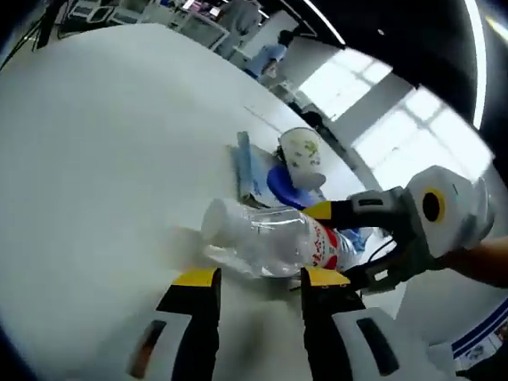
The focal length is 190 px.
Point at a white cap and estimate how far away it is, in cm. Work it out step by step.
Location: (225, 223)
Edge pixels: (225, 199), (225, 247)
Apparent size = 247 - 199 = 48 px
Actual size ≈ 2.9 cm
Distance = focal length * actual size / apparent size = 190 * 2.9 / 48 = 11.5 cm
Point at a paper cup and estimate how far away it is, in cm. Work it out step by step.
Location: (301, 143)
Edge pixels: (296, 128), (314, 189)
Apparent size = sqrt((314 - 296)^2 + (189 - 128)^2) = 64 px
Actual size ≈ 9.8 cm
Distance = focal length * actual size / apparent size = 190 * 9.8 / 64 = 29.1 cm
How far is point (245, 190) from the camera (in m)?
0.203
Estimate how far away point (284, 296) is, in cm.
15.5
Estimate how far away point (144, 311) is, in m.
0.075
